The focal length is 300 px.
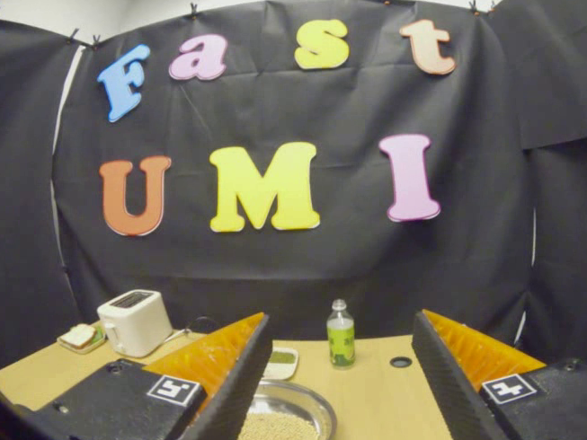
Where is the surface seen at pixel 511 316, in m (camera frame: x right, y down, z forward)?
(0.769, 0.420, 0.772)

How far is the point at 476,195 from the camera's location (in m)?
0.79

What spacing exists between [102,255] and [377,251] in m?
0.94

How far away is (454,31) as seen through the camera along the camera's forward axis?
74.8 cm

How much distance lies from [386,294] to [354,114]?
2.156 ft

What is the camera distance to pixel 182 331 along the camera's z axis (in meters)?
0.83

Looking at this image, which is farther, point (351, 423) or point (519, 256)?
point (519, 256)

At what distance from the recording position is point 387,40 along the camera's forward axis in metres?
0.81

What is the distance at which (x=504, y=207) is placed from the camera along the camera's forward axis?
759mm

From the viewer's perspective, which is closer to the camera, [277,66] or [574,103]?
[574,103]

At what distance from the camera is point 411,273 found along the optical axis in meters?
0.83

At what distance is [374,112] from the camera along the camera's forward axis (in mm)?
822

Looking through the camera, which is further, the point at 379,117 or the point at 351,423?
the point at 379,117

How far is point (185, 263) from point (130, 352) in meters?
0.38

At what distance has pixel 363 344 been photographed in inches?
28.72

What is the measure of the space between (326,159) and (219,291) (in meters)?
0.58

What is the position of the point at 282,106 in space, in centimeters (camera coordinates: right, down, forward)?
(-4.5, -41.6, 87.3)

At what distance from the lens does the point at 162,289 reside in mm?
868

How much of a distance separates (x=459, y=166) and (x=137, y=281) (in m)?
1.16

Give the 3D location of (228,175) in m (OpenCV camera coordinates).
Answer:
(-0.206, -0.155, 0.881)

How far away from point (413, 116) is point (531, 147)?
45.2 cm
